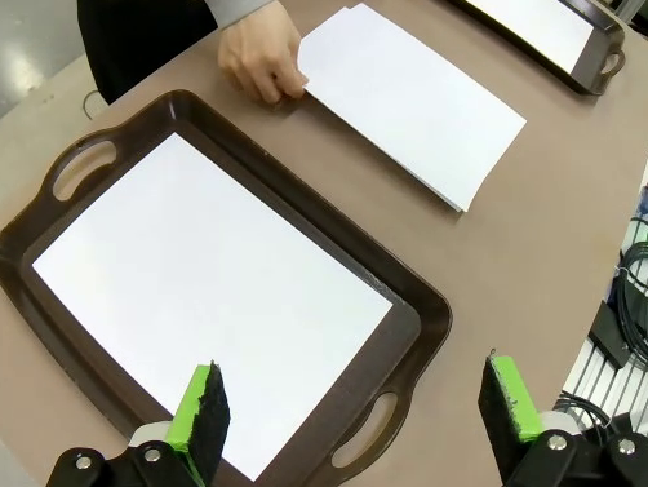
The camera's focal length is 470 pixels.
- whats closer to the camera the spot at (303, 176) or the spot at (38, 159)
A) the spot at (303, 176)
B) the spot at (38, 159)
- A
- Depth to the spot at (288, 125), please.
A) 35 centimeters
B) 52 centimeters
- B
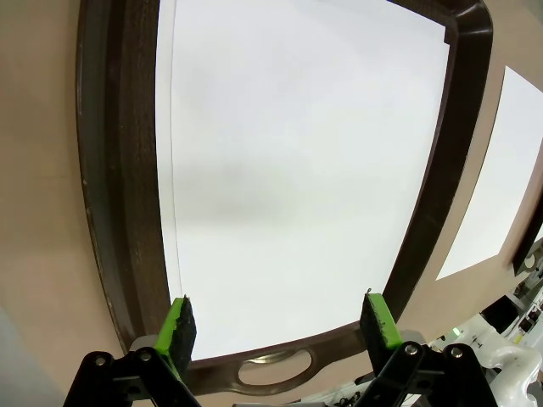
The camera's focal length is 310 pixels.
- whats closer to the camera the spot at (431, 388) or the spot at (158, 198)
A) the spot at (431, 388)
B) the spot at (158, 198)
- A
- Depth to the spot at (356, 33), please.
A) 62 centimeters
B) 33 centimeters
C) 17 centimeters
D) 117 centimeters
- C
